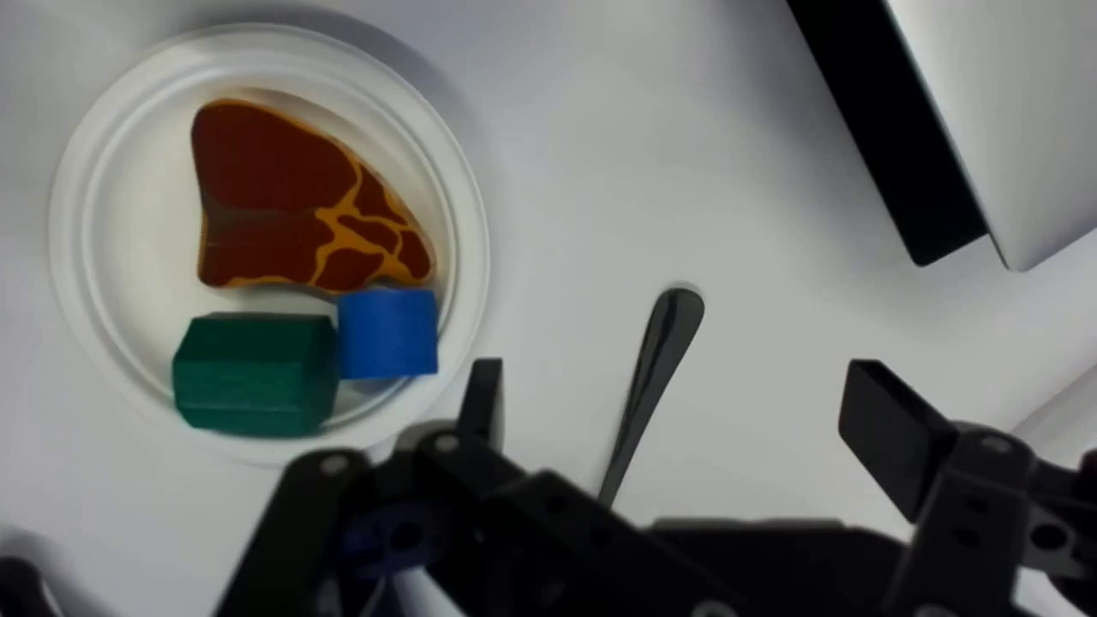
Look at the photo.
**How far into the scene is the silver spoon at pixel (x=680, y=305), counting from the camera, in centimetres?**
23.9 centimetres

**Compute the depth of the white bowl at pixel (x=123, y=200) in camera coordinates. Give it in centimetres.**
21.3 centimetres

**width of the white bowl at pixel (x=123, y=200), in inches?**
5.7 inches

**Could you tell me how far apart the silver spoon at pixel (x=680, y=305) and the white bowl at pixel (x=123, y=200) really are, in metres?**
0.198 metres

